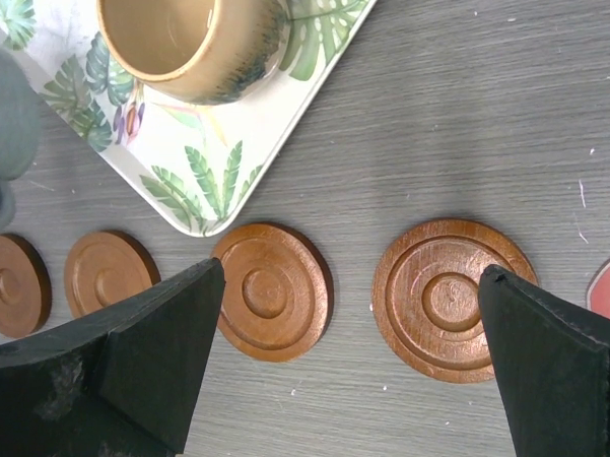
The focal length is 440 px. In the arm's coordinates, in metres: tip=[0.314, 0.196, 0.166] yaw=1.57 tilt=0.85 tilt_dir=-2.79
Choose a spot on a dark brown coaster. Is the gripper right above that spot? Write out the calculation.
Dark brown coaster: at (435, 261)
Spot straight below the gripper: (434, 229)
Error right in the image ≈ 0.001 m
Error up in the image ≈ -0.021 m
Image right, in the arm's axes = (cos(yaw), sin(yaw)) = (cos(1.57), sin(1.57)) = (0.001, 1.000)
Image up, in the arm's axes = (-sin(yaw), cos(yaw)) = (-1.000, 0.001)
Move = error right × image right + error up × image up = 0.001 × (0.001, 1.000) + (-0.021) × (-1.000, 0.001) = (0.021, 0.001) m
Goal = tip + move = (0.314, 0.196) + (0.021, 0.001) = (0.335, 0.197) m
Length of the move = √(0.021² + 0.001²) = 0.021 m
Lined up (within 0.02 m)? 0.021 ≥ 0.02, so no
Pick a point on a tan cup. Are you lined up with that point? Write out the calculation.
Tan cup: at (193, 24)
Spot straight below the gripper: (434, 229)
Error right in the image ≈ -0.159 m
Error up in the image ≈ 0.137 m
Image right, in the arm's axes = (cos(yaw), sin(yaw)) = (cos(1.57), sin(1.57)) = (0.001, 1.000)
Image up, in the arm's axes = (-sin(yaw), cos(yaw)) = (-1.000, 0.001)
Move = error right × image right + error up × image up = -0.159 × (0.001, 1.000) + 0.137 × (-1.000, 0.001) = (-0.137, -0.159) m
Goal = tip + move = (0.314, 0.196) + (-0.137, -0.159) = (0.177, 0.037) m
Length of the move = √((-0.137)² + (-0.159)²) = 0.210 m
Lined up (within 0.02 m)? 0.210 ≥ 0.02, so no
